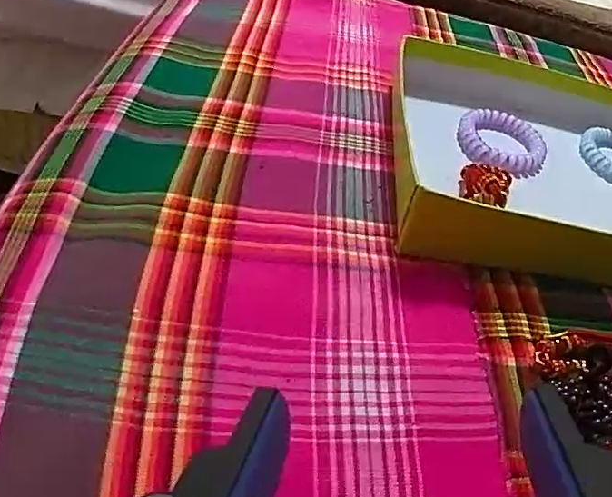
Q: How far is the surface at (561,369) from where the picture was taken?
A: 0.186 meters.
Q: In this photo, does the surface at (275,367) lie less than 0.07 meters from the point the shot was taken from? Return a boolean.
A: False
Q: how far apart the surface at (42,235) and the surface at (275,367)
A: 0.105 meters.
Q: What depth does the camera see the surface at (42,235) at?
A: 0.202 meters.
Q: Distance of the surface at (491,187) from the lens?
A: 0.252 meters.
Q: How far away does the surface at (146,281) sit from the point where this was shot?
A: 0.196 meters.
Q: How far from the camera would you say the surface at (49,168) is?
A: 0.227 meters.
